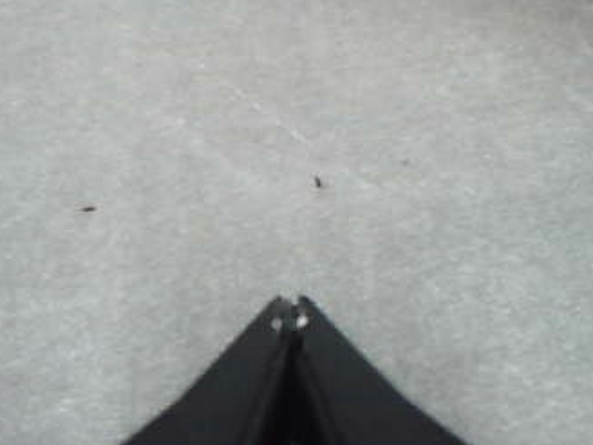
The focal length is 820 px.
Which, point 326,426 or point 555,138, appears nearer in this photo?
point 326,426

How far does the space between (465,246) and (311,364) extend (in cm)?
13.7

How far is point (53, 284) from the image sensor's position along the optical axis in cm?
23.7

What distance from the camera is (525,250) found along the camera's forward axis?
232 millimetres

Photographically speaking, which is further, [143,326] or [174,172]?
[174,172]

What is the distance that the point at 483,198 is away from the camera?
24.6cm

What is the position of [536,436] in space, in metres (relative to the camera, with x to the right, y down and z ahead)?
(0.055, 0.049, 0.196)

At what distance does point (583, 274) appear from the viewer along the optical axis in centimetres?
22.5

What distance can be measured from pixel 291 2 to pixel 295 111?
0.07 m

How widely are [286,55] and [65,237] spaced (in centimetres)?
10.7

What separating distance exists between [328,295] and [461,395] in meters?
0.04

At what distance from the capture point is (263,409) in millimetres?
99

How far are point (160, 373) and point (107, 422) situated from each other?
0.02 metres

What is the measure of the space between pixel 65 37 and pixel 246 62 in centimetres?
7.6

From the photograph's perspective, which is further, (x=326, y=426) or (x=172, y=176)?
(x=172, y=176)

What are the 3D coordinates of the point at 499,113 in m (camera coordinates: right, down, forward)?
(0.067, -0.036, 0.270)

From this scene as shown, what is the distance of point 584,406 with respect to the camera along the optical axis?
200 mm

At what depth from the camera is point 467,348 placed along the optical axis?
0.697 ft

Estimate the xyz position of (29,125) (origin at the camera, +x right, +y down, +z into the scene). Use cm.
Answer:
(-9.3, -3.4, 28.4)

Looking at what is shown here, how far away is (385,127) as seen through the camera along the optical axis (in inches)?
10.61

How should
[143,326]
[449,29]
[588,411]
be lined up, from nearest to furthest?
1. [588,411]
2. [143,326]
3. [449,29]

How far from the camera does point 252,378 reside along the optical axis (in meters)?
0.10

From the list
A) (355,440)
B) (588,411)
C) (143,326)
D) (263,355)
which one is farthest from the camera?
(143,326)
